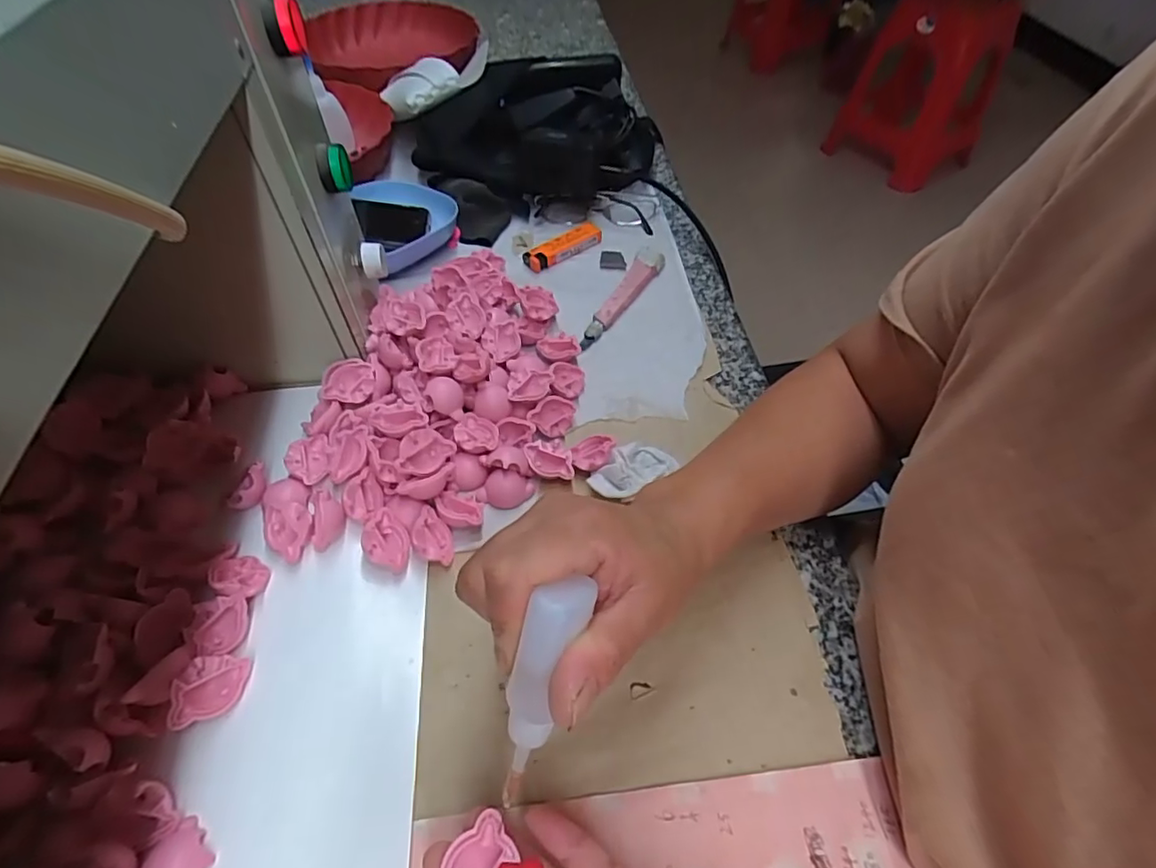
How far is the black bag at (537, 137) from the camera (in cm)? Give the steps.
Opposite edges: (412, 154), (661, 140)
Real size ≈ 26.9 cm
Size in pixels = √((661 - 412)² + (154 - 140)²) = 249 px
Focal length ≈ 570 px
Distance from the camera = focal length · real size / size in pixels = 570 · 26.9 / 249 = 61.6 cm
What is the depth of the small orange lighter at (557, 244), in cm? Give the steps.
Opposite edges: (526, 266), (598, 228)
Real size ≈ 7.8 cm
Size in pixels = √((598 - 526)² + (266 - 228)²) = 81 px
Distance from the camera = focal length · real size / size in pixels = 570 · 7.8 / 81 = 54.9 cm
